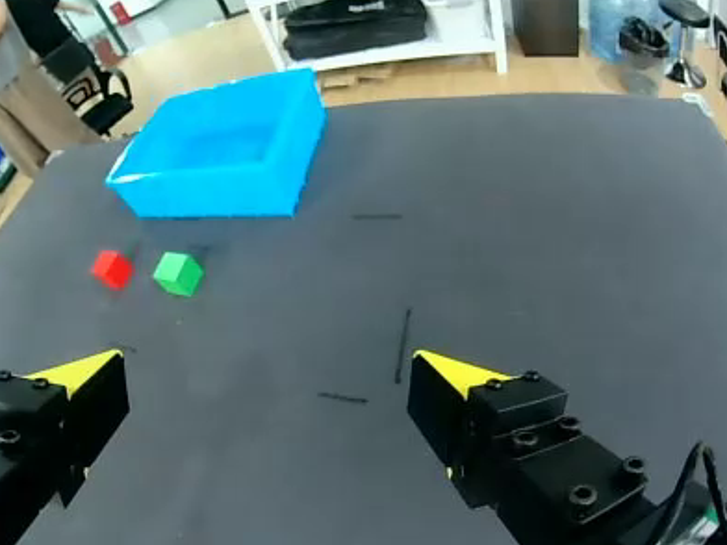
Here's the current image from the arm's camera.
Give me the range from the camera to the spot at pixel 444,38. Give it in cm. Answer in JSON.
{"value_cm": 153.4}
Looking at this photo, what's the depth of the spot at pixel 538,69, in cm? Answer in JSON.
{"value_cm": 154.7}
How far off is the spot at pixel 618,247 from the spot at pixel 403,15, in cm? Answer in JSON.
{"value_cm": 168.2}
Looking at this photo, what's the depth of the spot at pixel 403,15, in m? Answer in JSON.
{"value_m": 1.517}
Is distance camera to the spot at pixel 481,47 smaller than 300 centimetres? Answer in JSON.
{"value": true}
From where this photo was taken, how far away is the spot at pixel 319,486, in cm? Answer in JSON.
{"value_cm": 23.5}
